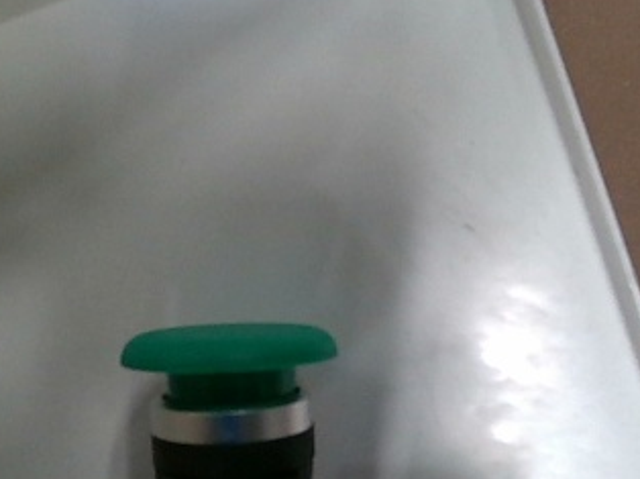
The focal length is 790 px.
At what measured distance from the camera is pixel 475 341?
166mm

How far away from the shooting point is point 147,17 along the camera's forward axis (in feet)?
0.555

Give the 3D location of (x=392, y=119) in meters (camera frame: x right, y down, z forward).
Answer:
(0.015, -0.025, 0.168)

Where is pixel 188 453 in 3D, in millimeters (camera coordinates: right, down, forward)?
(-22, 36, 131)

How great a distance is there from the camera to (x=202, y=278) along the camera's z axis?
0.167 meters

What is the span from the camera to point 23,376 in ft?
0.545

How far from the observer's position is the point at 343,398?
0.544ft

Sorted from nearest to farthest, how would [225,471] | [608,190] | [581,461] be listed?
1. [225,471]
2. [581,461]
3. [608,190]

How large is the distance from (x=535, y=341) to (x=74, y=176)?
0.340 ft

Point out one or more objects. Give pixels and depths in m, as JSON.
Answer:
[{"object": "green-capped button", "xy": [229, 431], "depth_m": 0.130}, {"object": "drawer", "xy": [500, 186], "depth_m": 0.167}]

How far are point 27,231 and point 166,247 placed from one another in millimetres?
30

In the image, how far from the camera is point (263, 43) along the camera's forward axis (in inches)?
6.63

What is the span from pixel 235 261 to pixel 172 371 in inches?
1.59

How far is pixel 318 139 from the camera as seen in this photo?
16.7 centimetres

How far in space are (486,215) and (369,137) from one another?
0.096 feet

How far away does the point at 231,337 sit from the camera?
13.5cm

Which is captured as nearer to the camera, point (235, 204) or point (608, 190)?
point (235, 204)

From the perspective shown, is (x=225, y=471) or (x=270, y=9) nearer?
(x=225, y=471)
